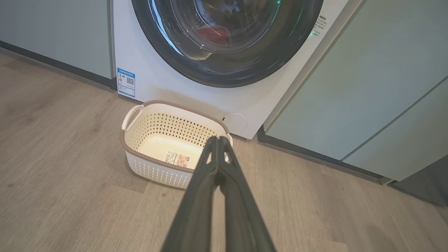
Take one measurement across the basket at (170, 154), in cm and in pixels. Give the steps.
Physical span: about 25.8 cm
Endpoints: (161, 183), (186, 107)
Span in the image = sqrt((186 - 161)^2 + (183 - 107)^2) = 80 px
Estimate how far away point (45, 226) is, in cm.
37.8
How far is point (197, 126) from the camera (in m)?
0.64
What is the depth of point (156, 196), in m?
0.51
